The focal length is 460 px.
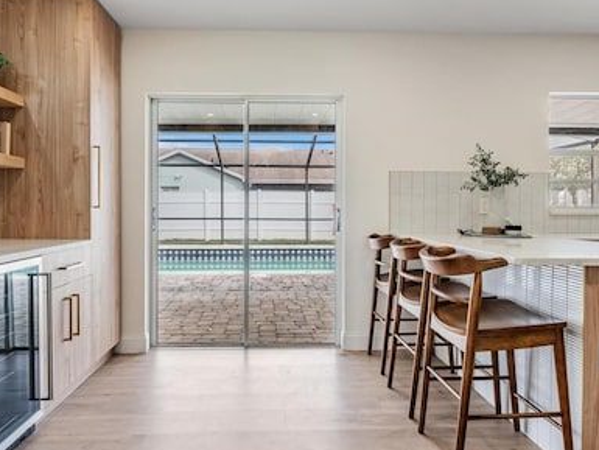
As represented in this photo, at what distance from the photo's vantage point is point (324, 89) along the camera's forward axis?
368 cm

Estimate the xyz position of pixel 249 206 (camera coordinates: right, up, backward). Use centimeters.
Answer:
(-42, 16, -384)

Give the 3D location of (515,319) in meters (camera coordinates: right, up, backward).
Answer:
(0.92, -0.40, -2.01)

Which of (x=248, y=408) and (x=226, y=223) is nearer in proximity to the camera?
(x=248, y=408)

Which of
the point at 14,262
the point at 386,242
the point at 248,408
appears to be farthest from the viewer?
the point at 386,242

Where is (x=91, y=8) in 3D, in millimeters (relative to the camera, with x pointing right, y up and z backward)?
(-1356, 1406, -2963)

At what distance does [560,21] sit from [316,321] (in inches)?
123

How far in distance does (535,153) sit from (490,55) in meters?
0.87

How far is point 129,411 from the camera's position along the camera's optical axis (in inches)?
99.4

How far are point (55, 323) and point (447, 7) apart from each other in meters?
3.19

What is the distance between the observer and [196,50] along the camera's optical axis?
3.60 metres

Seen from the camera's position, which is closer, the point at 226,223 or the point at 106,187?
the point at 106,187

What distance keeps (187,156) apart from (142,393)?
6.49ft

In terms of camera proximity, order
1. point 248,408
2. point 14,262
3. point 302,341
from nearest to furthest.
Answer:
point 14,262, point 248,408, point 302,341

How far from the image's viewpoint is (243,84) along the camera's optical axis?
11.9 ft

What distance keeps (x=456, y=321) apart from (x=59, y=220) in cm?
246

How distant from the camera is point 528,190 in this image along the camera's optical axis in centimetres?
380

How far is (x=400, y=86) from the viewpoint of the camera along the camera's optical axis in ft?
12.2

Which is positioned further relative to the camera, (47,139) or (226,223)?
(226,223)

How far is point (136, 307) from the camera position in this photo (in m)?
3.59

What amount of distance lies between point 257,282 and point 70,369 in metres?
3.23

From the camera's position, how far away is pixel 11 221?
9.66 ft

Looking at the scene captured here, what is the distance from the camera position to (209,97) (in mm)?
3656
